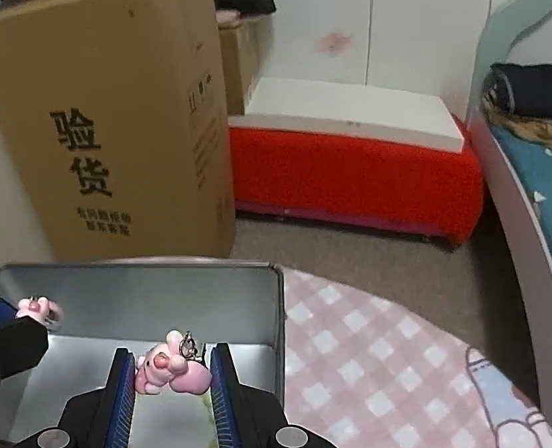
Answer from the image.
- the point at (203,425) depth value: 7.2 inches
- the point at (414,195) distance from the point at (77,91): 37.0 inches
- the point at (414,195) distance from lens: 46.6 inches
- the point at (77,91) depth (from camera): 27.4 inches
- the point at (401,129) depth from viewpoint: 44.1 inches
- the point at (101,183) camera distance: 33.5 inches
- camera-to-point at (391,439) distance: 7.3 inches
